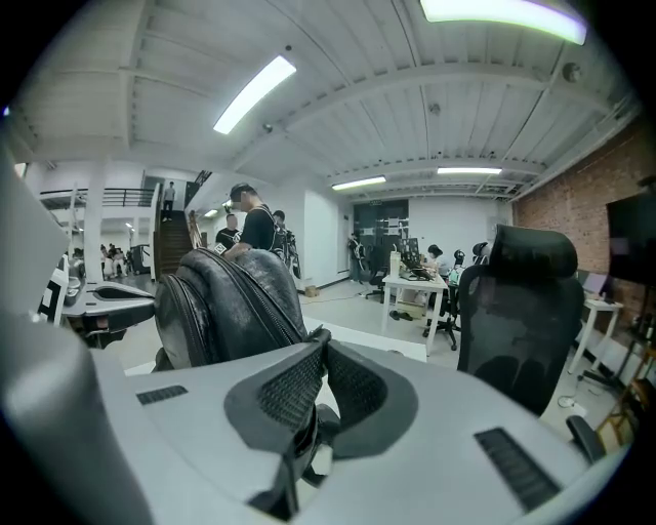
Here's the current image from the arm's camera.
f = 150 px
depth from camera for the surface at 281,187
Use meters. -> 3.466
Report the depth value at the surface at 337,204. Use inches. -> 166.7
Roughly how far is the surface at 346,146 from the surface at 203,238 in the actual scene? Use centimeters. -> 438.0
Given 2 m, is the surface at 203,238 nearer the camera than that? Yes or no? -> no
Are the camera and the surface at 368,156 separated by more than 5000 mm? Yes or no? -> no
